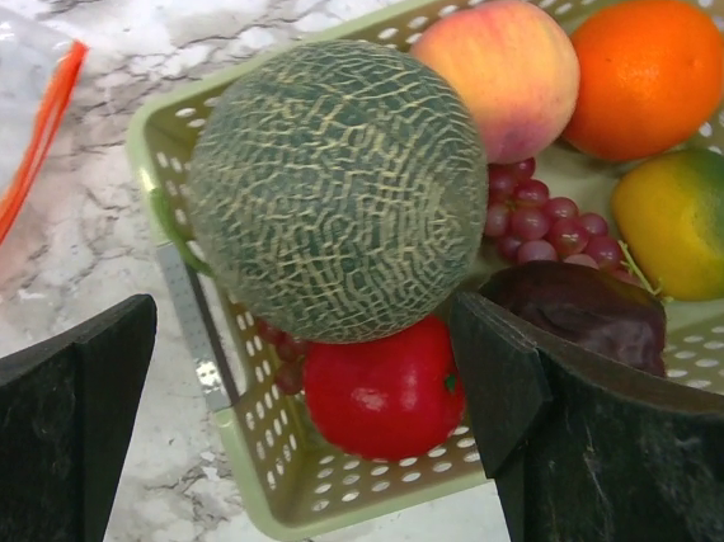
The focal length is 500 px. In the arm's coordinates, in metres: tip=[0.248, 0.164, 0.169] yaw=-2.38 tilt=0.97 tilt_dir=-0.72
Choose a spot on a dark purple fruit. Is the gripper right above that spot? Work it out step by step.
Dark purple fruit: pixel (600, 312)
Where the gripper would land: (307, 302)
Gap right in the image ≈ 0.109 m
Gap up in the image ≈ -0.006 m
Image right, in the arm's axes = (cos(yaw), sin(yaw)) = (cos(-2.38), sin(-2.38)) = (-0.724, -0.690)
Image up, in the arm's axes = (-sin(yaw), cos(yaw)) = (0.690, -0.724)
Move = gap right × image right + gap up × image up = 0.109 × (-0.724, -0.690) + (-0.006) × (0.690, -0.724) = (-0.083, -0.071) m
New position = tip + move = (0.248, 0.164) + (-0.083, -0.071) = (0.165, 0.093) m
Distance to move = √((-0.083)² + (-0.071)²) = 0.109 m
Lined up (within 0.02 m)? 0.109 ≥ 0.02, so no
